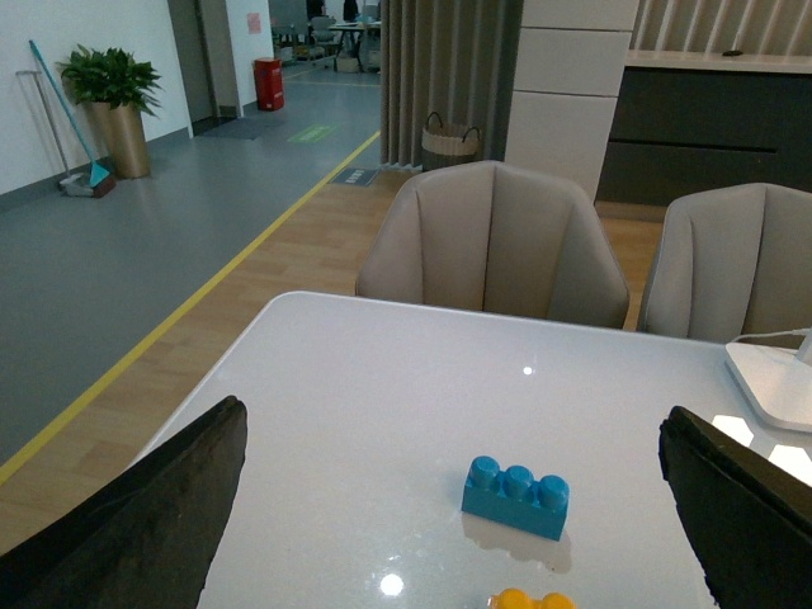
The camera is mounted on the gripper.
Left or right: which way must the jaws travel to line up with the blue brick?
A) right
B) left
A)
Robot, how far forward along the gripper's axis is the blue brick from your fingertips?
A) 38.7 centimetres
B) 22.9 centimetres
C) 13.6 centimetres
B)
